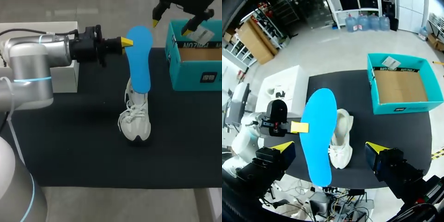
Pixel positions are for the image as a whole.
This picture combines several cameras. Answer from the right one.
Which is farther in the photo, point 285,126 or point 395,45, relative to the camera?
point 395,45

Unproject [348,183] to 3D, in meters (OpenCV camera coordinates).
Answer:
(0.083, 0.389, 0.413)

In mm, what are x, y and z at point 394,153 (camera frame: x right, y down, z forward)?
(56, 38, 70)

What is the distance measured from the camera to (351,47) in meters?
1.67

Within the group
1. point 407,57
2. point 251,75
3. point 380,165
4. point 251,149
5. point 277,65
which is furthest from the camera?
point 251,75

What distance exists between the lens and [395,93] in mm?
470

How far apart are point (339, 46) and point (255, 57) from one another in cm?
288.5

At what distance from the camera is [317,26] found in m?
2.37

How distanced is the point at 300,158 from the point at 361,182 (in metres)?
0.38

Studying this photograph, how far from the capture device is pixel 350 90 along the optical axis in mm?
560

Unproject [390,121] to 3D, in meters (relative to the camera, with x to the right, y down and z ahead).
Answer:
(0.302, 0.058, 0.449)

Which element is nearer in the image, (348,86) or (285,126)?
(285,126)

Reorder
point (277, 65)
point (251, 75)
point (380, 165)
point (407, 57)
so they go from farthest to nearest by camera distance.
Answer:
point (251, 75), point (277, 65), point (407, 57), point (380, 165)

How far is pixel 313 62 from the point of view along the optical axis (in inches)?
71.70

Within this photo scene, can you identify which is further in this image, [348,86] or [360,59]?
[360,59]

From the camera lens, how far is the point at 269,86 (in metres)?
0.65

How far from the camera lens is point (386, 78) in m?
0.51

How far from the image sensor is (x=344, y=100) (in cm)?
55.0

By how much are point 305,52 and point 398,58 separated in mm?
2239

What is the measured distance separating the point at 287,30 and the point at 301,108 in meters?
3.75

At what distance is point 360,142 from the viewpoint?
46.4 cm

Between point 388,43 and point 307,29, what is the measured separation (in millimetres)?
2738

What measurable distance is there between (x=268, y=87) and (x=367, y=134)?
0.77 meters
